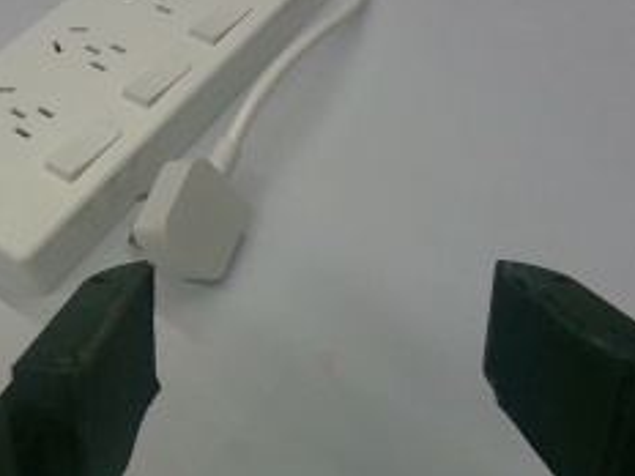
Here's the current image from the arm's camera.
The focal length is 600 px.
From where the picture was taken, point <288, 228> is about 235 mm away.
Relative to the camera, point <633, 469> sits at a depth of 73 mm.
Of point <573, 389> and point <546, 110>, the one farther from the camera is point <546, 110>.
